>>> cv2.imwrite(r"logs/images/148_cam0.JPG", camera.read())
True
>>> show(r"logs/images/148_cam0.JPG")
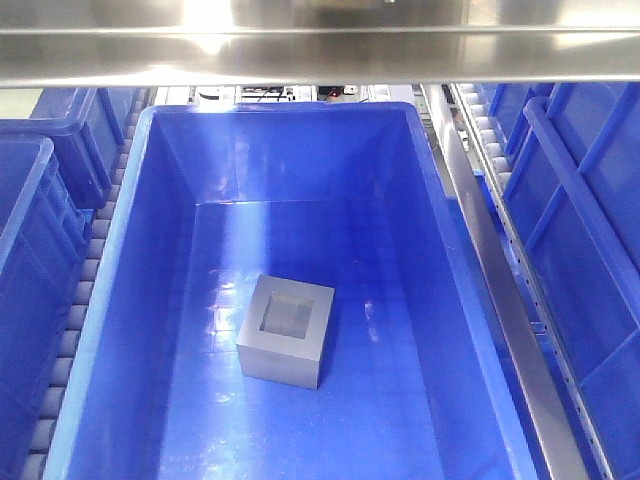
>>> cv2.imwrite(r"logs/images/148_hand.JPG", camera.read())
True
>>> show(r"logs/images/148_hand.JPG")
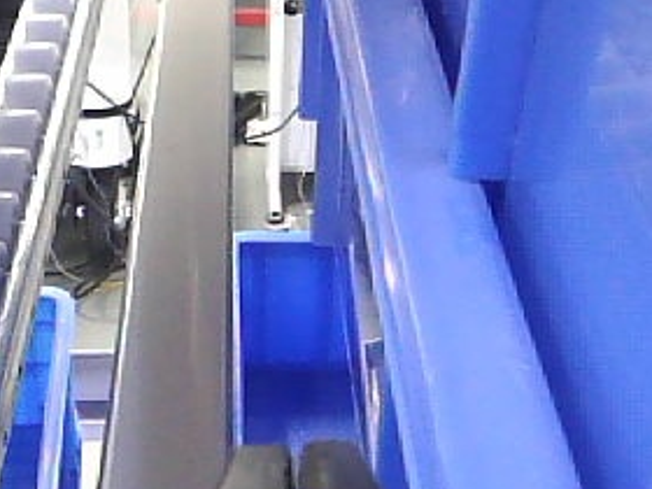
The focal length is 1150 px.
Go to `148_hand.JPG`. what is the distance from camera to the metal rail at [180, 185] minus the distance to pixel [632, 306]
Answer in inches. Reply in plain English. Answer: 11.9 inches farther.
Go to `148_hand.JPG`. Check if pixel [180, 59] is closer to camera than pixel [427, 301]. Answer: no
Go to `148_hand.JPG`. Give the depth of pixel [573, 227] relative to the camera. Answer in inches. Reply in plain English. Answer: Its depth is about 7.2 inches.
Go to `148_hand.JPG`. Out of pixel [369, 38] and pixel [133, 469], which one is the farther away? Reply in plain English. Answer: Pixel [133, 469], it's more distant.
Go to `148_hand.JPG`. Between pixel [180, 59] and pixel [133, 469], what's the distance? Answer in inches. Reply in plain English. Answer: roughly 11.5 inches
